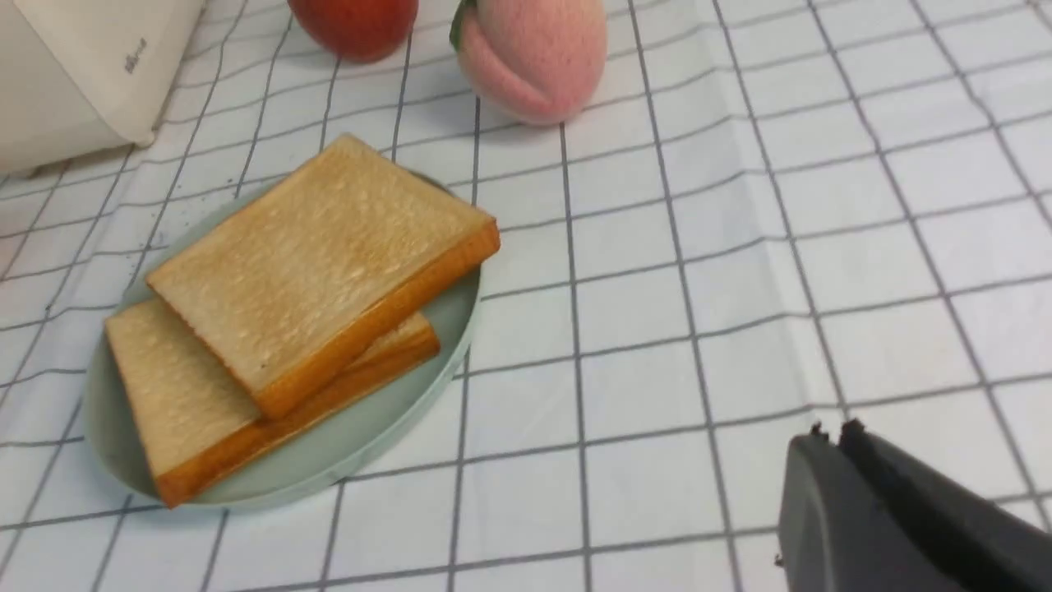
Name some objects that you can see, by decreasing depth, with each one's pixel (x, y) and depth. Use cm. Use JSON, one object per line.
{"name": "white box", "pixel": [79, 77], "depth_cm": 41.9}
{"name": "pink peach", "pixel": [541, 62], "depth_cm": 35.5}
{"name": "toasted bread slice", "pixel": [297, 284], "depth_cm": 30.6}
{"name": "light green plate", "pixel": [335, 449], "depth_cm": 29.7}
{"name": "toasted bread slice", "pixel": [196, 426], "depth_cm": 28.3}

